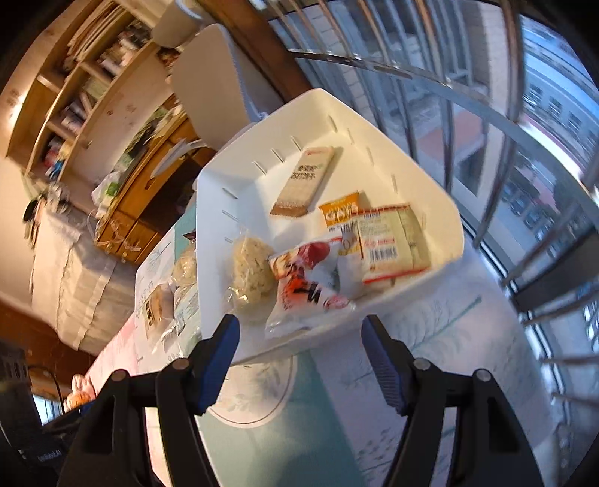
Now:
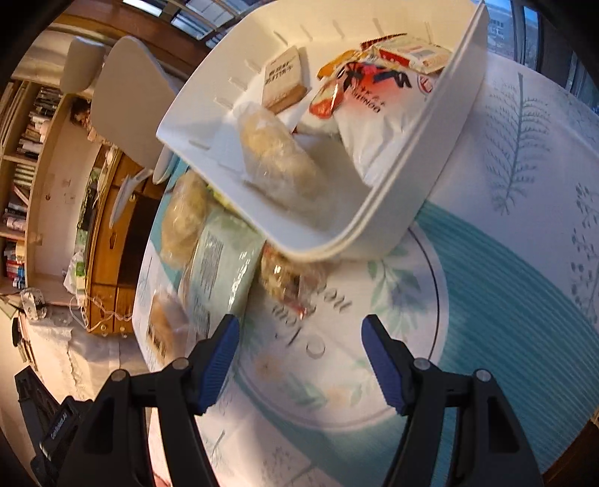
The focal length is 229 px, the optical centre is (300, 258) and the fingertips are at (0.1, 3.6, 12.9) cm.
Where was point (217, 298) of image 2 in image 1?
[192, 322]
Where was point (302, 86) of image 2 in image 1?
[306, 207]
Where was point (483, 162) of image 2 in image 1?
[354, 354]
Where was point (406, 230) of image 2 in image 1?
[289, 355]
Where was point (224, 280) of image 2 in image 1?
[198, 317]
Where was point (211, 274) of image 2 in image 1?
[193, 308]
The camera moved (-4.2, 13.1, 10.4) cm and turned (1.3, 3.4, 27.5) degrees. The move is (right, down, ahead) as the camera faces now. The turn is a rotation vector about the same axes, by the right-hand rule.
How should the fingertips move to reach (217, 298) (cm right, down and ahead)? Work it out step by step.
Same point in image 1: (192, 322)
Lens distortion: too large to triangulate
Depth ≈ 17.9 cm
Right of the camera ≈ -6.8 cm
Down from the camera ≈ 3.3 cm
From the fingertips = (right, down, depth) − fingertips = (-6.8, 3.3, 17.9) − (0.1, 3.6, 12.9) = (-6.9, -0.3, 5.0) cm
Is that point where the fingertips would close? no
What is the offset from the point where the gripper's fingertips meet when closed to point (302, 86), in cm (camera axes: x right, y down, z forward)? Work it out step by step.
Same point in image 1: (306, 207)
Lens distortion: too large to triangulate
Depth ≈ 19.5 cm
Right of the camera ≈ 0.2 cm
Down from the camera ≈ -18.4 cm
From the fingertips = (right, down, depth) − fingertips = (0.2, -18.4, 19.5) − (0.1, 3.6, 12.9) = (0.1, -22.0, 6.6) cm
Is that point where the fingertips would close? no
